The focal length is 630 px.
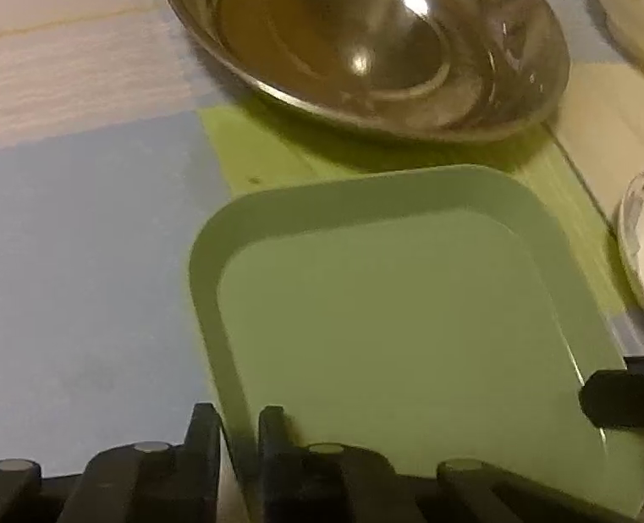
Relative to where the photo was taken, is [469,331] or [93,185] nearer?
[469,331]

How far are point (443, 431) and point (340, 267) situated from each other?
61 millimetres

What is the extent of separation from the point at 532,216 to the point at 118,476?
0.176m

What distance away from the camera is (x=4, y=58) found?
0.858 ft

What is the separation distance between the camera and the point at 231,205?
0.191 m

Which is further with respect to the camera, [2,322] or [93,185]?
[93,185]

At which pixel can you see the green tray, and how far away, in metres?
(396, 322), 0.197 metres

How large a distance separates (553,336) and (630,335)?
0.081 meters

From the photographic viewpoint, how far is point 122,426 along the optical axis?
0.197 m

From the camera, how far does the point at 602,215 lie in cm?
29.3

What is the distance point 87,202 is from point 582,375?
0.194 m

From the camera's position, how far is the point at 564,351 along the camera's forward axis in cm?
20.6

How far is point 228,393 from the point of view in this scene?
167mm

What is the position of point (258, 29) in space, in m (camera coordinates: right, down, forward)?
(-0.029, -0.115, 0.296)

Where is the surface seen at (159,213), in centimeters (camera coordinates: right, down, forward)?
(-6.3, -1.9, 23.9)

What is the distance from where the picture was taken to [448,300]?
20.5 cm

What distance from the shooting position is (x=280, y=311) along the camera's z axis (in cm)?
18.9

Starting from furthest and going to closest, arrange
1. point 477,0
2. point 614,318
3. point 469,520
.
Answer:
point 477,0, point 614,318, point 469,520
